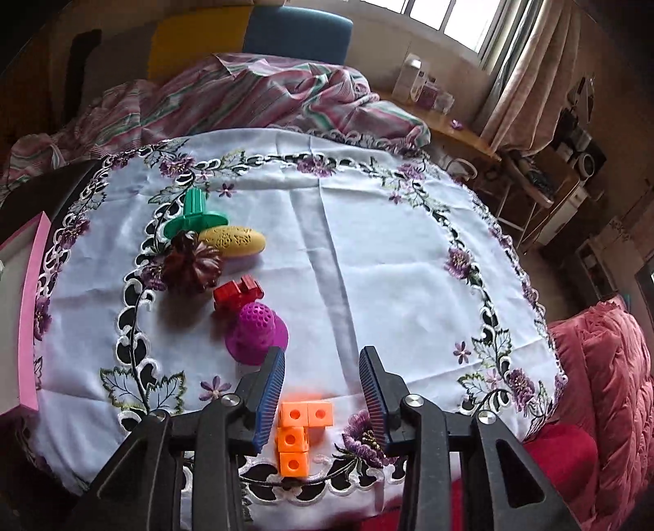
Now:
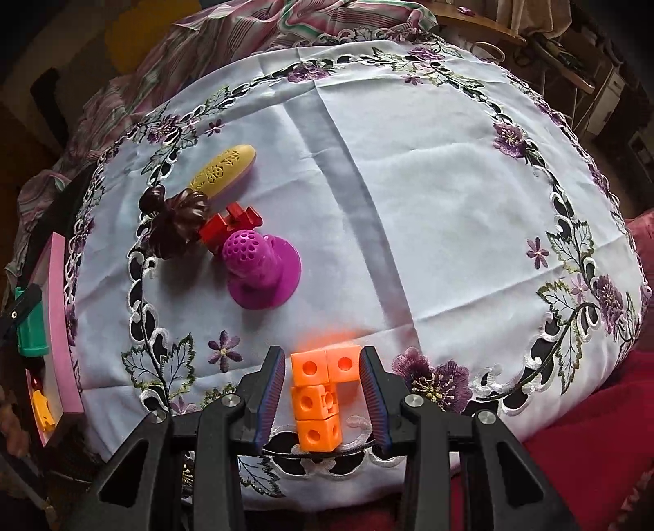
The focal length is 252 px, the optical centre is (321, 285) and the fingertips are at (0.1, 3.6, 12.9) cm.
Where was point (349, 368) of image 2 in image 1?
[323, 417]
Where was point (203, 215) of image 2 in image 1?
[219, 270]
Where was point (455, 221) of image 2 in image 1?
[403, 323]
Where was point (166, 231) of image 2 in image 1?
[182, 272]
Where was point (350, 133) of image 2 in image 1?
[338, 239]
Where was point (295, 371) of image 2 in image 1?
[283, 415]
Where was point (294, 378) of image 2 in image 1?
[282, 420]
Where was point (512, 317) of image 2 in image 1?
[436, 396]
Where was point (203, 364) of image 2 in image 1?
[193, 400]
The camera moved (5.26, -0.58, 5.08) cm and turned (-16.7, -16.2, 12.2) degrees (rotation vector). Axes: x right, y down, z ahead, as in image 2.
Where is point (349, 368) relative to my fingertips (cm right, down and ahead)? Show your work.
In image 1: (323, 417)
Lens distortion: large, but it mostly cancels out here
With the camera's turn undone = (323, 417) rotated by (16.7, 16.2, -12.2) degrees = (412, 328)
Parallax in x = 412 − 349 = 63 px
Pixels from centre = 412 − 321 = 91 px
Depth = (focal length × move right − pixels from centre × move ahead) / parallax = (252 × 5.26 − 91 × 5.08) / 63 = (1325.52 − 462.28) / 63 = 863.24 / 63 = 13.7 cm
Right of the camera ≈ 1.6 cm
Down from the camera ≈ 4.7 cm
From the fingertips = (right, down, depth) − fingertips = (1.6, 4.7, 13.7) − (0.1, 3.6, 12.9) = (1.5, 1.1, 0.8) cm
Between the fingers? maybe
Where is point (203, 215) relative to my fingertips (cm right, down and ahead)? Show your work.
In image 1: (219, 270)
Lens distortion: too large to triangulate
Depth ≈ 17.3 cm
Right of the camera ≈ -9.0 cm
Down from the camera ≈ -5.4 cm
From the fingertips = (right, down, depth) − fingertips = (-9.0, -5.4, 17.3) − (0.1, 3.6, 12.9) = (-9.1, -9.0, 4.4) cm
Between the fingers? no
